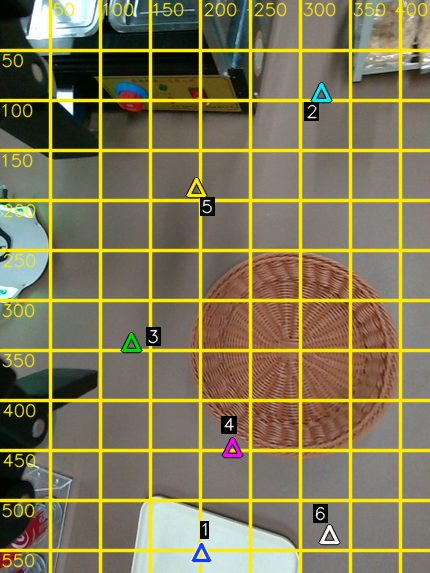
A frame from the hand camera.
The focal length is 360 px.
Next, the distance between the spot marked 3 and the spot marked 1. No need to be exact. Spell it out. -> three hundred sixty millimetres
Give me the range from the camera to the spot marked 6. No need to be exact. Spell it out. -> five hundred twenty-six millimetres
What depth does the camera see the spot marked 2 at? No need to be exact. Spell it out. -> five hundred ninety-seven millimetres
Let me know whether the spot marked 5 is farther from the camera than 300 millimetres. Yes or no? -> yes
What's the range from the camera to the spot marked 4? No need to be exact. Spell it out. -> five hundred seventy-five millimetres
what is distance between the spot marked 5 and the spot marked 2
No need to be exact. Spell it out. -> two hundred fifty-five millimetres
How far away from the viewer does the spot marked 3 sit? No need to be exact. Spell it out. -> six hundred forty-three millimetres
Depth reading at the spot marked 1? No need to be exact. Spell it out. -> five hundred seventy millimetres
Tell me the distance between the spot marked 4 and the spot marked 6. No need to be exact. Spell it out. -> one hundred eighty-three millimetres
